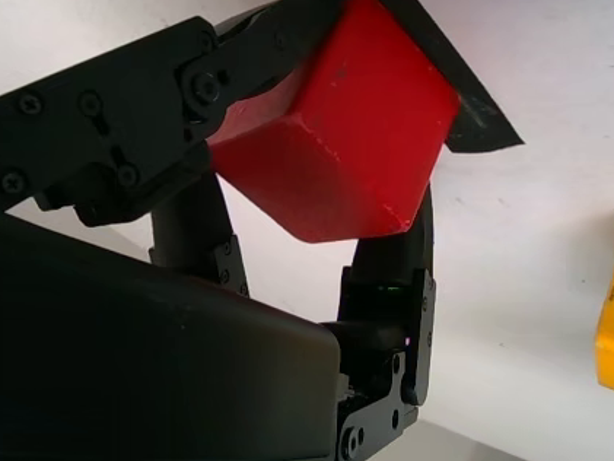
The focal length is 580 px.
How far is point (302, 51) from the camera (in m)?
0.124
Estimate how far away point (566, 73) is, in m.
0.147
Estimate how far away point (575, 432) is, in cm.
47.8
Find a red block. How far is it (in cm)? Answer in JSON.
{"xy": [333, 152], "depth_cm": 12.9}
